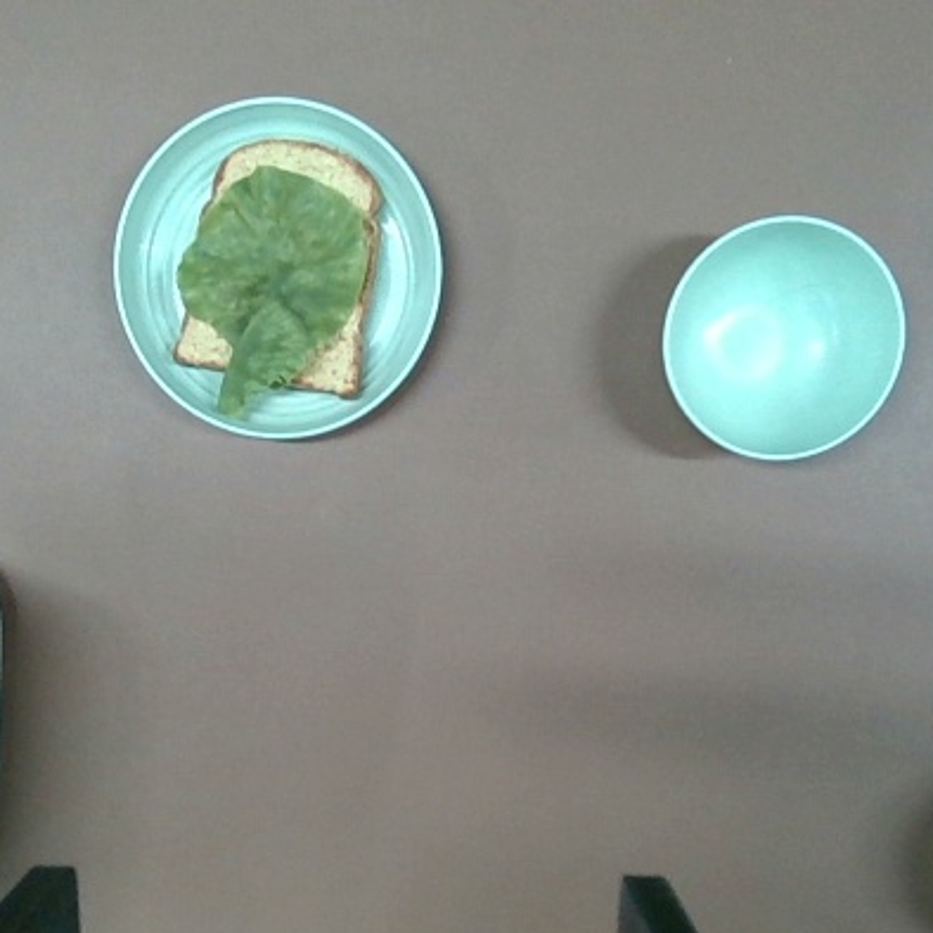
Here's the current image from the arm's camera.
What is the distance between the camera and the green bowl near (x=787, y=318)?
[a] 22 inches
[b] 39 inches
a
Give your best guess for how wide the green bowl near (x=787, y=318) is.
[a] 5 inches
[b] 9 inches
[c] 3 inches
a
